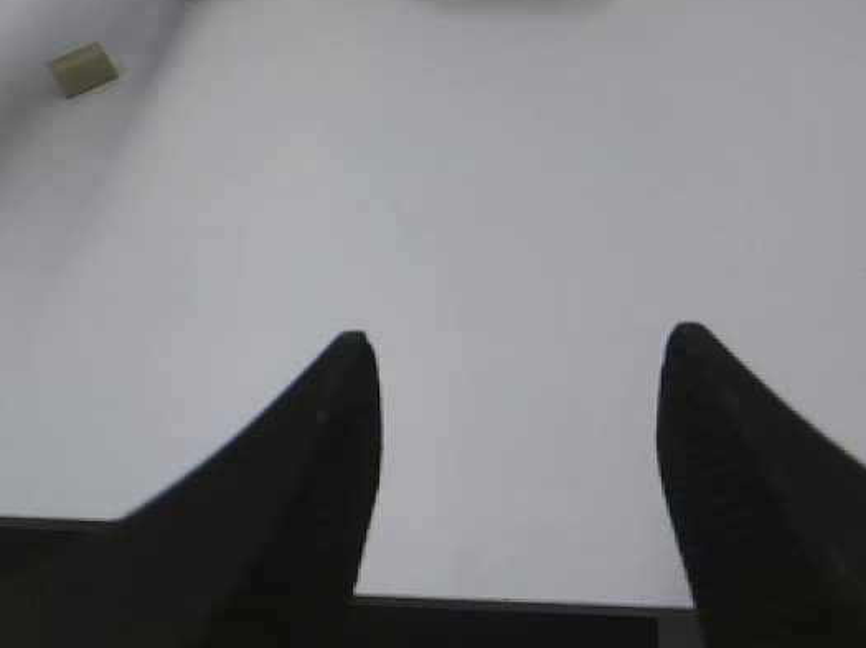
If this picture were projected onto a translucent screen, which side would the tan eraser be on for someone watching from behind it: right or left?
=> right
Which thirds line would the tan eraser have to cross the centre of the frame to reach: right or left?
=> right
